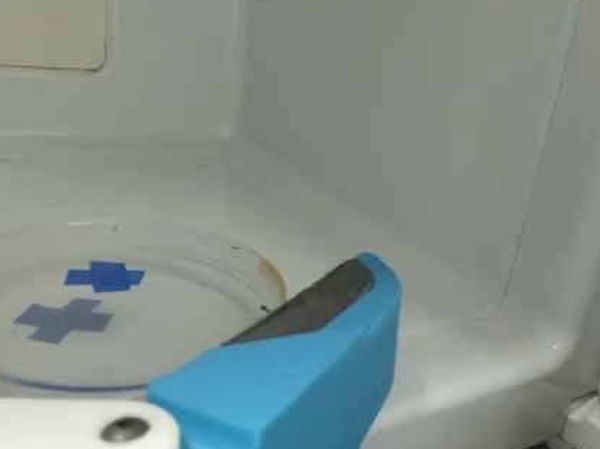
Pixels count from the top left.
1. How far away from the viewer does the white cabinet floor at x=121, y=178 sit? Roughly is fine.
Around 34 centimetres.
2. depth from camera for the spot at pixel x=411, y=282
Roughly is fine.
The spot at pixel x=411, y=282 sits about 25 centimetres away.
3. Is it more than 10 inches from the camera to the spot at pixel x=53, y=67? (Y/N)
Y
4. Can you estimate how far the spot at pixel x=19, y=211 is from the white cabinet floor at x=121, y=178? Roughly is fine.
6 centimetres
